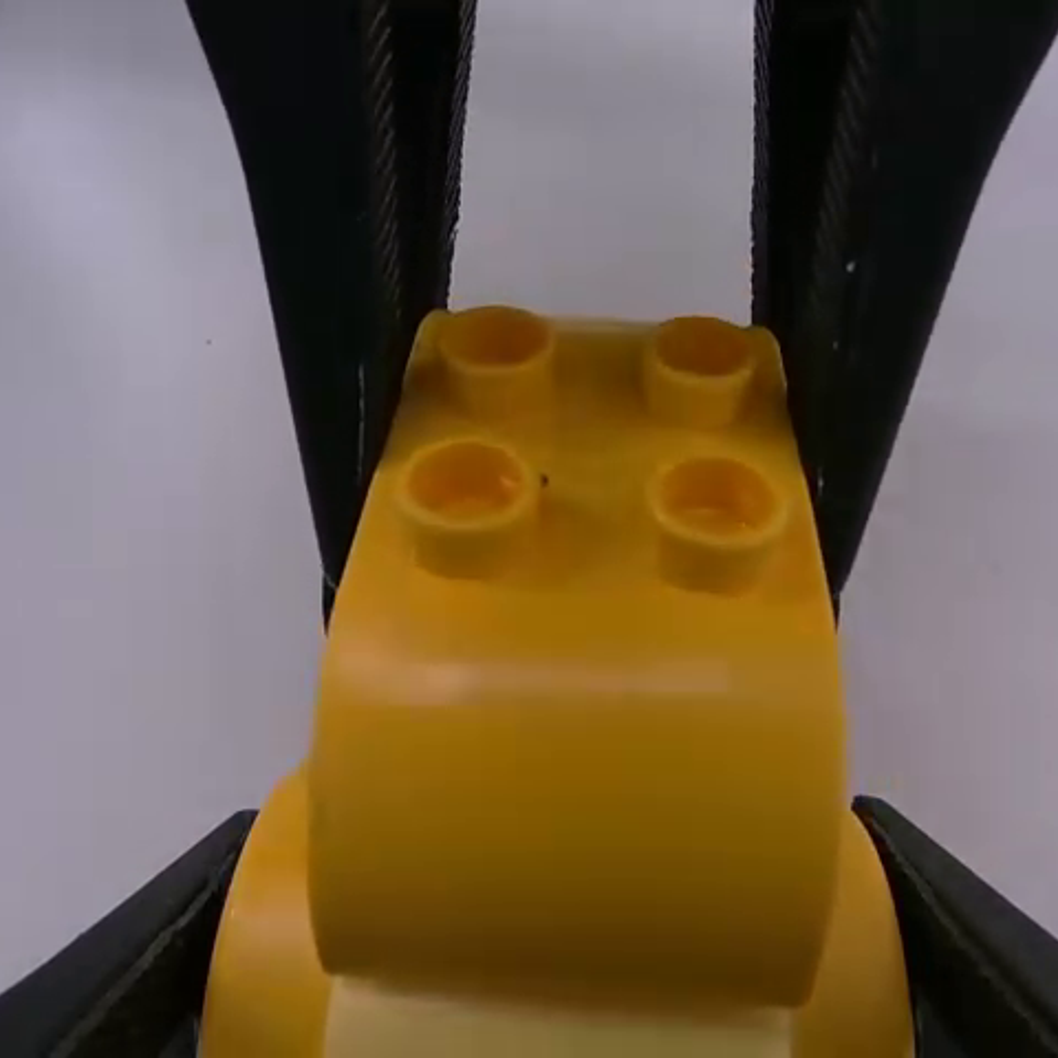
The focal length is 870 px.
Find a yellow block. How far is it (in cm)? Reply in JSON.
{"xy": [578, 765], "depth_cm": 5.7}
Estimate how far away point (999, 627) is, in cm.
12.8
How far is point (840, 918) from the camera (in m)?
0.069
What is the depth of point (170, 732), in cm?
11.4
